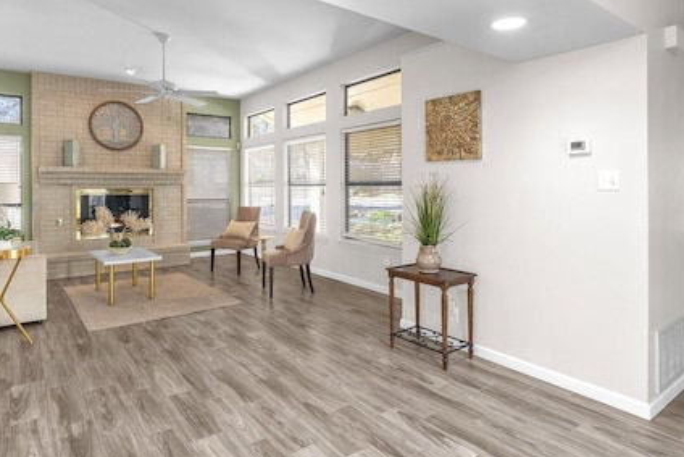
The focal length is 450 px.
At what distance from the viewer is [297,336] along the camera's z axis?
3844 mm

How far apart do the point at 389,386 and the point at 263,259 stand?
2.69 m

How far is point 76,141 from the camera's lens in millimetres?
6326

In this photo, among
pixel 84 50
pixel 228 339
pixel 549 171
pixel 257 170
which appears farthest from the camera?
pixel 257 170

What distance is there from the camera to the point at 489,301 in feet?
11.2

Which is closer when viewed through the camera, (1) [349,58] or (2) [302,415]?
(2) [302,415]

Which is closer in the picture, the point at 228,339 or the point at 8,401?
the point at 8,401

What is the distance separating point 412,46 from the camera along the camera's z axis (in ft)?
15.2

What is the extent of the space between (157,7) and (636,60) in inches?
145

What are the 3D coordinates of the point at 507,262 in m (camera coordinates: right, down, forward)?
(1.16, 0.23, 3.27)

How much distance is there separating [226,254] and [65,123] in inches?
127

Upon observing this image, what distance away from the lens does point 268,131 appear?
7370 mm

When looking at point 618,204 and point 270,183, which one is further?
point 270,183

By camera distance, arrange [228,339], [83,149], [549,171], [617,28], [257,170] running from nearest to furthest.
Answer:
[617,28] → [549,171] → [228,339] → [83,149] → [257,170]

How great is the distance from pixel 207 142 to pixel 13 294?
4.45 metres

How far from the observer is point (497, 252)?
332 centimetres

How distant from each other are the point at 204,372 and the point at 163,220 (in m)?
4.63

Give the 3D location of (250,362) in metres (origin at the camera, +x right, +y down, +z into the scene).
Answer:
(-0.66, 0.94, 3.30)

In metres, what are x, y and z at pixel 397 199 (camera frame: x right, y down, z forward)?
(0.63, -0.35, 5.22)

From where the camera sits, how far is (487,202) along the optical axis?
3328mm

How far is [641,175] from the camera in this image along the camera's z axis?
2.57m

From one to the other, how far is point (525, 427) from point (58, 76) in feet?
23.0

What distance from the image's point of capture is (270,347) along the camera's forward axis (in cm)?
358
